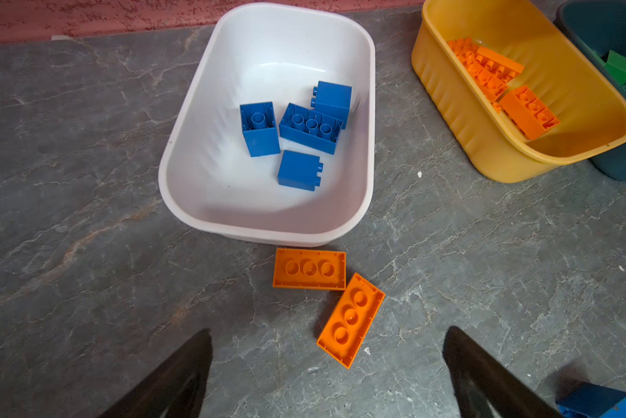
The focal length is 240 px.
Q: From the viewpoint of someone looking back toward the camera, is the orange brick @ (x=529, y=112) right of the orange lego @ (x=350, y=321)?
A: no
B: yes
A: A
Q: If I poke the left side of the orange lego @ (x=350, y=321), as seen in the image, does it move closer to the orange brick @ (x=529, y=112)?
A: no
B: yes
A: B
